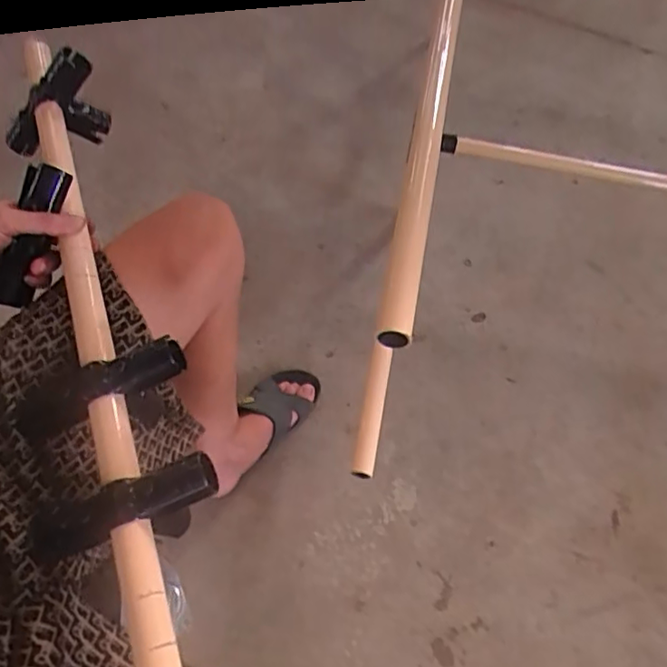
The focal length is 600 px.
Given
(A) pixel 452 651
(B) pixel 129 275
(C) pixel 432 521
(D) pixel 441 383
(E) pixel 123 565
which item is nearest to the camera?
(E) pixel 123 565

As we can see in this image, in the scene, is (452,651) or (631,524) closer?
(452,651)

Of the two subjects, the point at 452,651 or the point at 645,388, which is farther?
the point at 645,388

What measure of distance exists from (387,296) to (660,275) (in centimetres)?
49.8

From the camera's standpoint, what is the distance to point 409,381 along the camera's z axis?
3.343 ft

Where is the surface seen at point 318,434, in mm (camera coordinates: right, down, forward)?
(-24, 164, 975)

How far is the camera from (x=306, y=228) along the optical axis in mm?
1127

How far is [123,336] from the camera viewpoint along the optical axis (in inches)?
20.05

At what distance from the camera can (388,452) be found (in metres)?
0.963

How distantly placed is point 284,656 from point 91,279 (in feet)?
1.967

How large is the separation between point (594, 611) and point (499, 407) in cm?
32.1

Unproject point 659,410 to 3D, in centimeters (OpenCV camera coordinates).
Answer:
(58.5, 13.9, 108.2)

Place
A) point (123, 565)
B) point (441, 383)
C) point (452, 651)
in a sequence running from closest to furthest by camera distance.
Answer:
point (123, 565), point (452, 651), point (441, 383)

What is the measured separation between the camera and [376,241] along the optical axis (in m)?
1.199

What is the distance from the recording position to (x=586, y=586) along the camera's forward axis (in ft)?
2.874

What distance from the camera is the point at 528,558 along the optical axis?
2.916ft

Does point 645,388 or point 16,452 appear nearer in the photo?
point 16,452

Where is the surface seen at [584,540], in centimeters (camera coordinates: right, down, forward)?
(37.7, 31.2, 91.0)

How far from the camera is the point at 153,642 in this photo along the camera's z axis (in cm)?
37.5

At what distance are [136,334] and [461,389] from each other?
645 millimetres

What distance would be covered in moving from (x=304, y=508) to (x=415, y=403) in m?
0.254

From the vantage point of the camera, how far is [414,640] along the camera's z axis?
0.839 meters

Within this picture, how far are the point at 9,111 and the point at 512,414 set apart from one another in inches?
44.35
